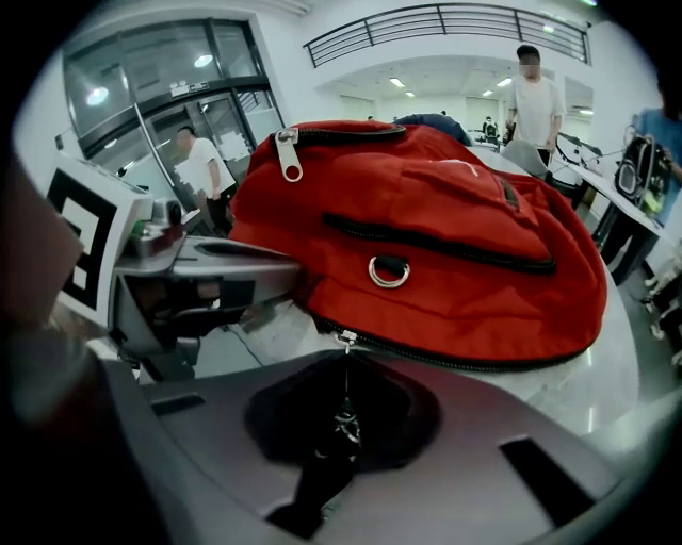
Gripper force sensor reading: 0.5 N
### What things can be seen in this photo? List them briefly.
A red bag, tables, several people, glass doors, an upper railing, a black-and-white marker and parts of a gripper are in view.

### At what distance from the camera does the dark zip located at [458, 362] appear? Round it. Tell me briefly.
Roughly 8 cm.

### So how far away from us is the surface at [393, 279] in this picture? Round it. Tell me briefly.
About 13 cm.

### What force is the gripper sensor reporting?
The gripper force sensor is reporting 0.5 N.

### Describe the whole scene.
A red fabric bag with dark zips lies on a pale surface in front of a gripper, seen through a wide-angle lens. Behind it is a bright indoor space with white walls, glass doors and a railed upper level. Several people are standing or walking around in the background.

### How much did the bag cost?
Can't tell from the photo.

